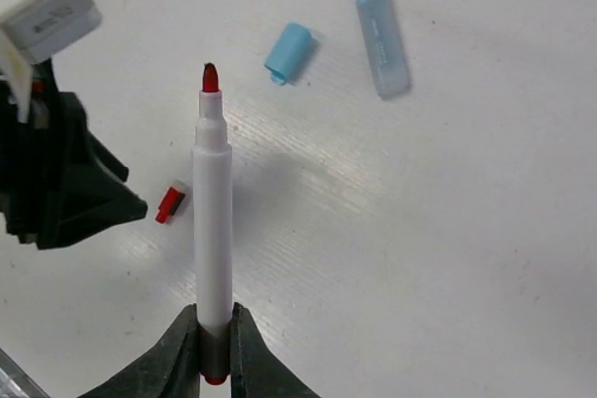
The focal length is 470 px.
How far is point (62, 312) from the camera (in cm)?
46.8
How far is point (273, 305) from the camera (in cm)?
38.2
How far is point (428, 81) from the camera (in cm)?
34.2
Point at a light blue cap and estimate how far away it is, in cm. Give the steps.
Pixel: (293, 47)
Edge pixels: (275, 46), (303, 62)
Apparent size = √((303 - 275)² + (62 - 46)²) = 32 px
Real size ≈ 2.6 cm
Distance = focal length · real size / apparent size = 470 · 2.6 / 32 = 38.2 cm
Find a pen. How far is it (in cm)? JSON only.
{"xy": [212, 152], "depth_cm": 9.6}
